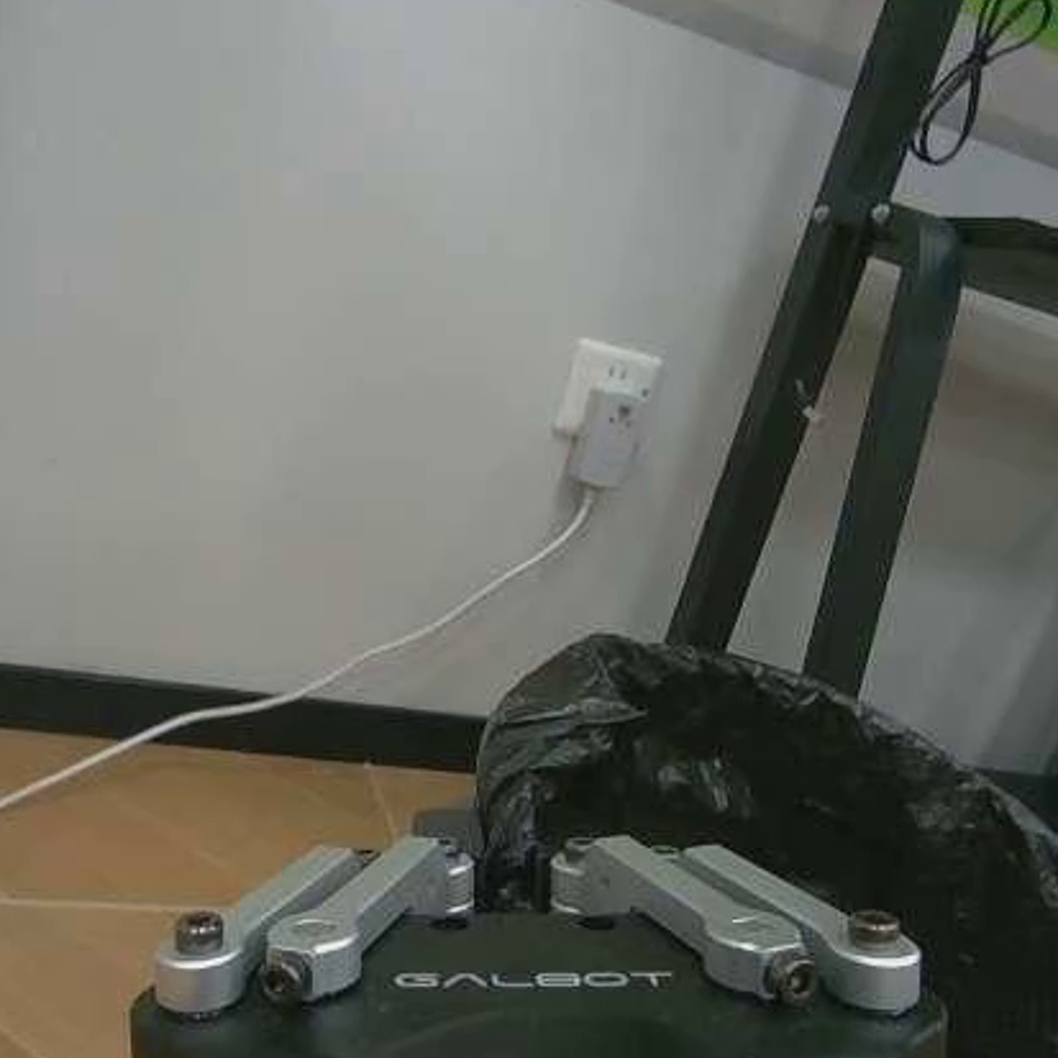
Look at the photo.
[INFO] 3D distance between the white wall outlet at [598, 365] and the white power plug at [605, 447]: 7.2 cm
